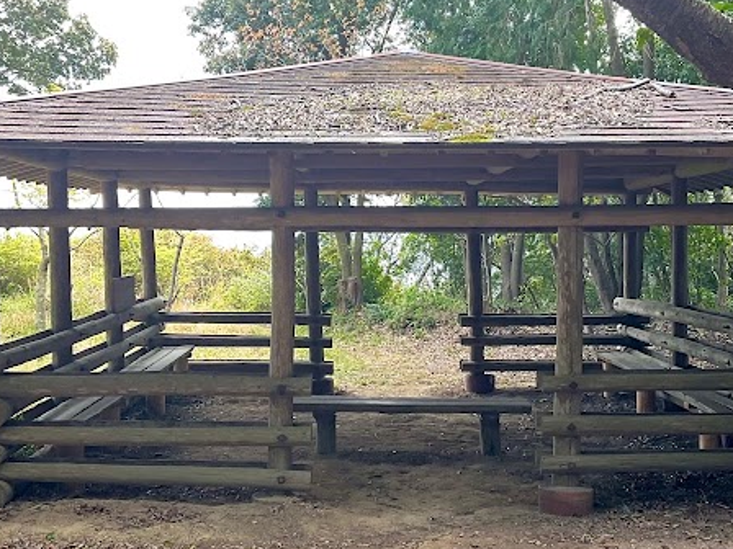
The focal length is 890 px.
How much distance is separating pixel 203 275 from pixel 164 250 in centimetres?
122

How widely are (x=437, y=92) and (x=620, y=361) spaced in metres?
3.70

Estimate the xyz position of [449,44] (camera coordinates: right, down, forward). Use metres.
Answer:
(1.40, -3.87, 14.97)

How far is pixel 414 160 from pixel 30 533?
4.23 metres

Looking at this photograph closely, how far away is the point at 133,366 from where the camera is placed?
8903 millimetres

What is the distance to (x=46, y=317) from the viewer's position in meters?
18.4

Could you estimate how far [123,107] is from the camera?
23.9ft

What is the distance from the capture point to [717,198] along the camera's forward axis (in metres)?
12.9

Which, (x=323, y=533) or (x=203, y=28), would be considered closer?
(x=323, y=533)

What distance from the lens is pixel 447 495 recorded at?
271 inches

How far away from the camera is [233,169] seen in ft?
27.9

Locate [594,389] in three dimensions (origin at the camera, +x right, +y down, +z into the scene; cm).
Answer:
(162, 82, 627)

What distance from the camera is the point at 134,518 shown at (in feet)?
20.9

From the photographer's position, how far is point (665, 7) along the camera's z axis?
3.56 m

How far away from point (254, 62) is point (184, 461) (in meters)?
15.7

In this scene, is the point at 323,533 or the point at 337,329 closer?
the point at 323,533

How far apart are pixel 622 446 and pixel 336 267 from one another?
12.5 m

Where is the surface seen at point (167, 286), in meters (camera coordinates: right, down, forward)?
(-5.11, 0.31, 23.52)

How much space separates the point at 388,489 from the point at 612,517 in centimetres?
179

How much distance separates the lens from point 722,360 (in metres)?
7.41

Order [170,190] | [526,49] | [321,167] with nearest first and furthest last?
1. [321,167]
2. [170,190]
3. [526,49]

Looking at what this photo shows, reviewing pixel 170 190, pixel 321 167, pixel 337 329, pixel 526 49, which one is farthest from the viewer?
pixel 337 329

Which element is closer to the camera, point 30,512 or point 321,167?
point 30,512
